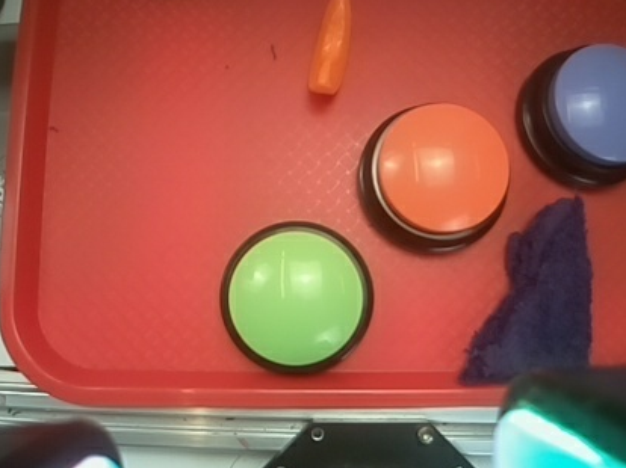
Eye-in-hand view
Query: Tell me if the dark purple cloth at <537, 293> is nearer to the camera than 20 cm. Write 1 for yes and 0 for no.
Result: 0
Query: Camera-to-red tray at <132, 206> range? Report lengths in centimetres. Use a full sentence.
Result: In this image, the depth of the red tray at <132, 206> is roughly 29.8 cm.
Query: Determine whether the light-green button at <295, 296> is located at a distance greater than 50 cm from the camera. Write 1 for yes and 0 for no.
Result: 0
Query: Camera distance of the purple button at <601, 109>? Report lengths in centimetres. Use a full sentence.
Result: The purple button at <601, 109> lies at roughly 27.4 cm from the camera.
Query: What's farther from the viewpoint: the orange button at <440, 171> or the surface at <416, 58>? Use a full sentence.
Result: Of the orange button at <440, 171> and the surface at <416, 58>, the camera is farther from the surface at <416, 58>.
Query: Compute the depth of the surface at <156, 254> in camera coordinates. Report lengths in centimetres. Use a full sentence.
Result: The surface at <156, 254> is at a depth of 29.4 cm.
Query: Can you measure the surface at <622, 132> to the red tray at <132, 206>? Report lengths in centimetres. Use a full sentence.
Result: As the crow flies, the surface at <622, 132> to the red tray at <132, 206> is 28.4 cm.
